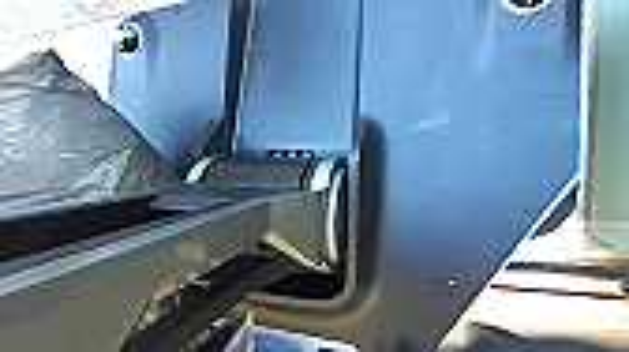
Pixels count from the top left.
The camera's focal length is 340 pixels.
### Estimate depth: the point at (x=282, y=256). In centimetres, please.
The depth is 30.6cm.

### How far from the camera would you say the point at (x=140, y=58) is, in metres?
It's 0.557m away.

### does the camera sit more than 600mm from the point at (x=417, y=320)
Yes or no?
no

